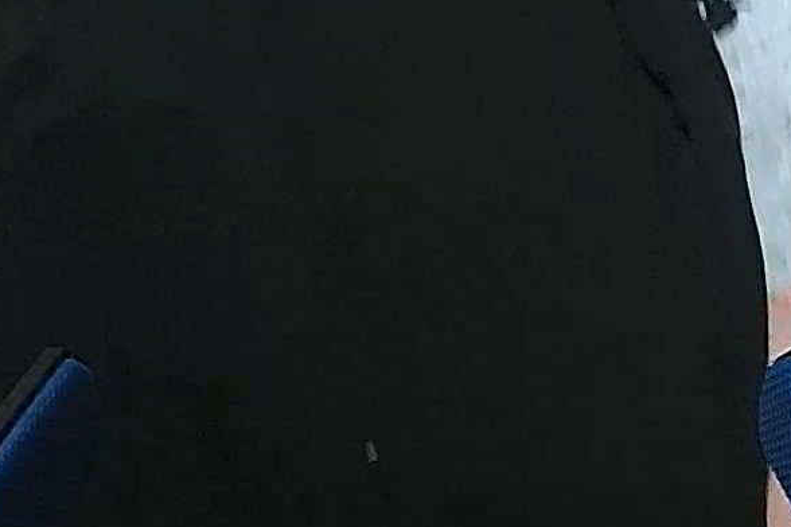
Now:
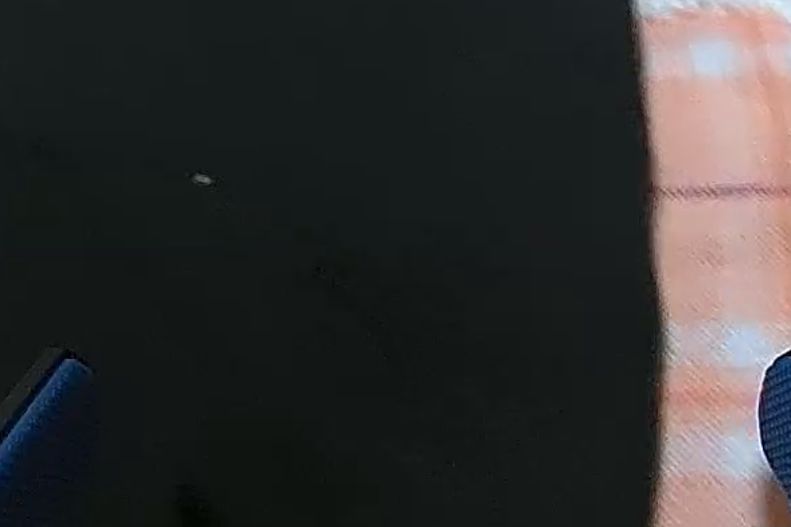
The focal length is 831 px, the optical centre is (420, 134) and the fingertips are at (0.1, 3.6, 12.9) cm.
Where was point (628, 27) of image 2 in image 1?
[762, 321]
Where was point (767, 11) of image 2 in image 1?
out of view
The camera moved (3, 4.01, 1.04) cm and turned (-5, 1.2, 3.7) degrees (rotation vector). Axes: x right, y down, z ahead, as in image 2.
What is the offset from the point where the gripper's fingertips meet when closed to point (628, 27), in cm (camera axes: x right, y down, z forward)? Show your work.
In image 1: (762, 321)
Lens distortion: too large to triangulate
Depth: about 15.3 cm
Right of the camera = (x - centre x) * depth / focal length = (628 - 420) * 15.3 / 831 = 3.8 cm
Down from the camera = (y - centre y) * depth / focal length = (27 - 134) * 15.3 / 831 = -2.0 cm
Offset = (right, down, depth) - fingertips = (3.8, -2.0, 15.3) - (0.1, 3.6, 12.9) = (3.7, -5.6, 2.4) cm
Between the fingers? no
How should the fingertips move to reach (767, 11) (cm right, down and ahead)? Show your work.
In image 1: out of view, so can't triangulate
Depth: about 16.5 cm
Right of the camera: about 7.4 cm
Down from the camera: about -2.6 cm
Offset = (right, down, depth) - fingertips = (7.4, -2.6, 16.5) - (0.1, 3.6, 12.9) = (7.3, -6.2, 3.6) cm
Between the fingers? no
